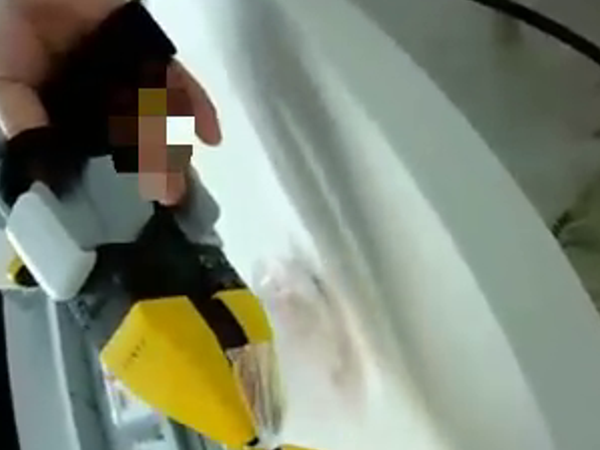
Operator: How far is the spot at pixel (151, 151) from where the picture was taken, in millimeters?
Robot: 162 mm
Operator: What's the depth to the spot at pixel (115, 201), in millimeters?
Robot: 137 mm
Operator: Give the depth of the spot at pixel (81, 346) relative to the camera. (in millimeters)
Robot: 2620 mm
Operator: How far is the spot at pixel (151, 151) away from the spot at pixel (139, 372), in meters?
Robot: 0.087 m
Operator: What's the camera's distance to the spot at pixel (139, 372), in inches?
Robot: 4.7 in
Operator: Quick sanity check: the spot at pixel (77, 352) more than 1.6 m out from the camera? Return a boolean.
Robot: true
